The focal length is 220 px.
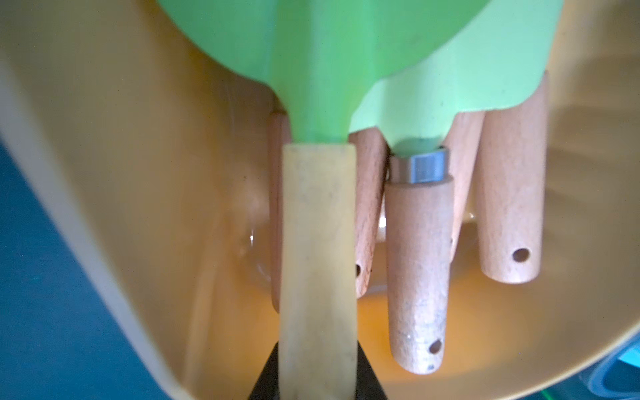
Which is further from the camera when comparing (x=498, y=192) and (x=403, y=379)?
(x=403, y=379)

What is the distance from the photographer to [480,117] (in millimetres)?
79

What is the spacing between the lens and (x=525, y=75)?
69mm

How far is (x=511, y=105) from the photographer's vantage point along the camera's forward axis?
2.84 inches

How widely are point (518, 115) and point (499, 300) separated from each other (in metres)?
0.089

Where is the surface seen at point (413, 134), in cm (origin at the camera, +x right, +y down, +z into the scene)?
(3.1, -2.3, 7.1)

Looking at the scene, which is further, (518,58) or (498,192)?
(498,192)

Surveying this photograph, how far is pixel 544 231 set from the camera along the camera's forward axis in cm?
10.6

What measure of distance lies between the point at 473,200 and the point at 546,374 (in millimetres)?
78

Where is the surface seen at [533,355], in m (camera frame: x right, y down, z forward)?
(0.101, 0.063, 0.104)

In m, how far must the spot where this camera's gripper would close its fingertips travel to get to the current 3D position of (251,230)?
0.056

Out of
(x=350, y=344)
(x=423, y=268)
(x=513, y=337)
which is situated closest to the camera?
(x=350, y=344)

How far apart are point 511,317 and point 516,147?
82mm

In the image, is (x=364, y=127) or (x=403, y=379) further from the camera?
(x=403, y=379)

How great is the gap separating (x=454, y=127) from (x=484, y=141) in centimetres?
2.3

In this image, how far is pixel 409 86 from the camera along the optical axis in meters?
0.066

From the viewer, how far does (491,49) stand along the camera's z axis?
0.209 ft

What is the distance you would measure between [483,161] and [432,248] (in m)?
0.043

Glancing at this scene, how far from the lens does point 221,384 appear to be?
85 millimetres

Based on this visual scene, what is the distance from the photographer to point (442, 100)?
68 mm

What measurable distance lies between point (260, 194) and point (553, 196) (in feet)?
0.445

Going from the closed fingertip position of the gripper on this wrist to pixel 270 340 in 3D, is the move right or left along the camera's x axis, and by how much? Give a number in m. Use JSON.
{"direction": "left", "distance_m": 0.023}

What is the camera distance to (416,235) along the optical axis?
0.263 feet

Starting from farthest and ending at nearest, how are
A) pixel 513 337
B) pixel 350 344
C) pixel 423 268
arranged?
pixel 513 337 → pixel 423 268 → pixel 350 344

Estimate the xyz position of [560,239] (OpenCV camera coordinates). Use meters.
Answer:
(0.111, 0.012, 0.102)

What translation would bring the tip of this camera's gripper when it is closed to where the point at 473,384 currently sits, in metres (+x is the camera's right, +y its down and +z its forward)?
(0.079, 0.031, 0.016)

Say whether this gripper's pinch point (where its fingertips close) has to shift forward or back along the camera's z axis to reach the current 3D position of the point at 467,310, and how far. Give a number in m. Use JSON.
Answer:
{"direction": "forward", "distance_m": 0.030}
